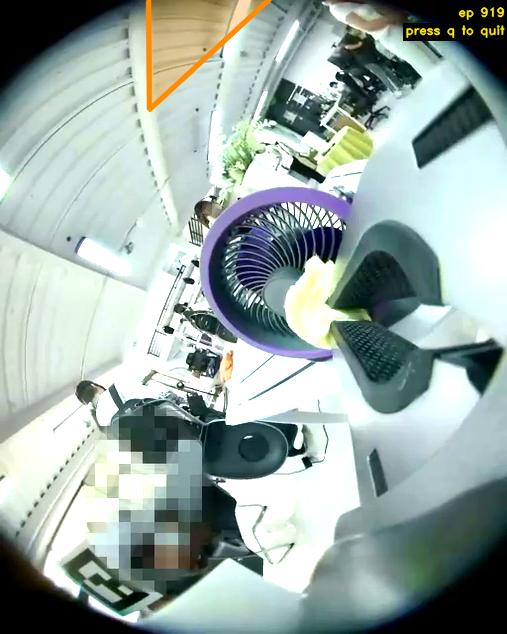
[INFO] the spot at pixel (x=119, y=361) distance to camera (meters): 2.826
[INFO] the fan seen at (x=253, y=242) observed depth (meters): 0.112
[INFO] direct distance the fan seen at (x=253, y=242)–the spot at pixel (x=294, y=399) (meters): 0.240
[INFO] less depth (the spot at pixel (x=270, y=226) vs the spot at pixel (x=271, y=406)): spot at pixel (x=270, y=226)
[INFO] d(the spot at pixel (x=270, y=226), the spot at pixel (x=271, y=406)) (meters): 0.305
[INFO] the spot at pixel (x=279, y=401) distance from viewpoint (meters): 0.256
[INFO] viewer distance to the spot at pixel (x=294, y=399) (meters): 0.225
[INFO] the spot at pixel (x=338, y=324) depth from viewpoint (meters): 0.094
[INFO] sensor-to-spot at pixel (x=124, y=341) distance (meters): 2.904
